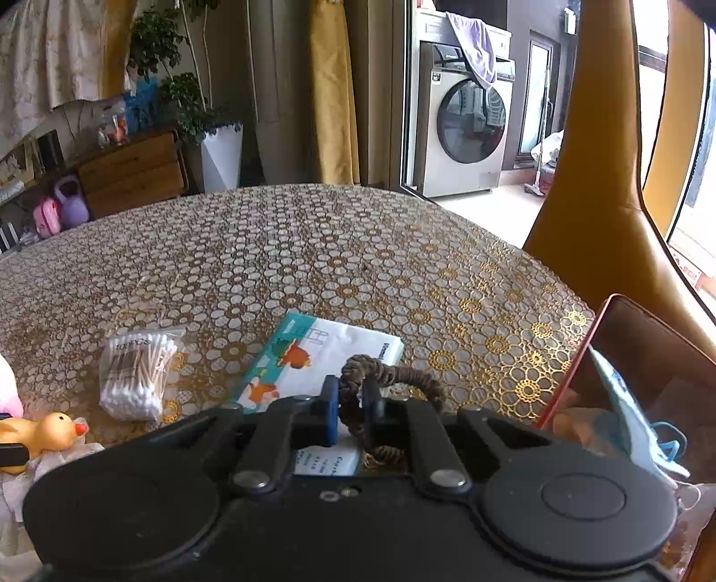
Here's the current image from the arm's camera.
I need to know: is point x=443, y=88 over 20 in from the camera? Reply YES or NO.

YES

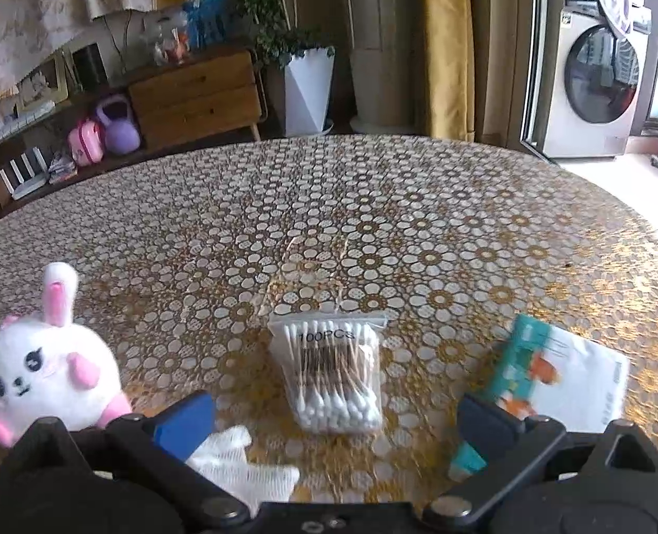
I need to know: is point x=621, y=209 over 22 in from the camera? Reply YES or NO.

NO

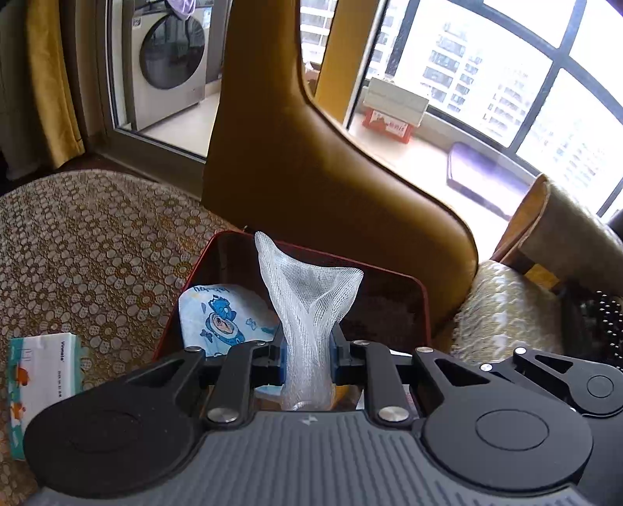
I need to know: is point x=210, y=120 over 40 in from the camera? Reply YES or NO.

YES

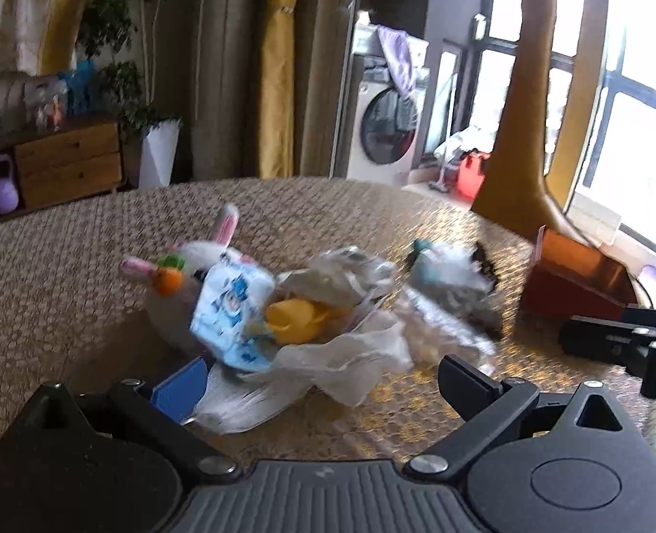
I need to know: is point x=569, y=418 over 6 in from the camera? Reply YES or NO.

NO

